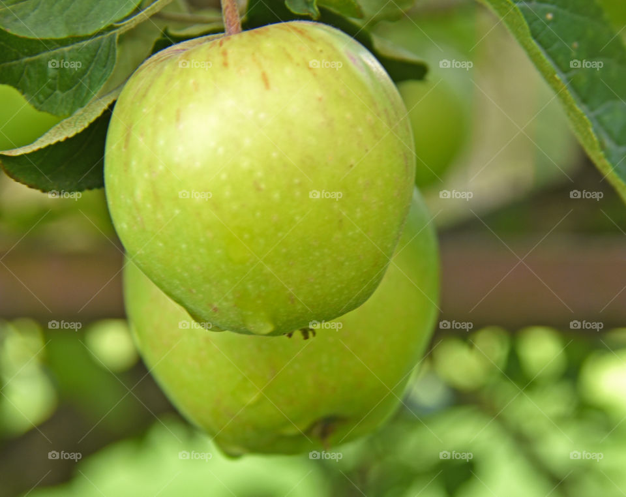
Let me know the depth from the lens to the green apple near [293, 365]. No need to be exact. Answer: 26 cm
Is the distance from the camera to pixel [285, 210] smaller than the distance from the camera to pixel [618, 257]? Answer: yep
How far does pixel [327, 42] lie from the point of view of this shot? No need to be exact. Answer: 22 cm
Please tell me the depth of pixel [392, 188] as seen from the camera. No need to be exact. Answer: 23 cm
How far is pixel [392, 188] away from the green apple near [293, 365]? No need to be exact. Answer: 6 cm
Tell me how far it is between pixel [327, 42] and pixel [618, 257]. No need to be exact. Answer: 17 cm
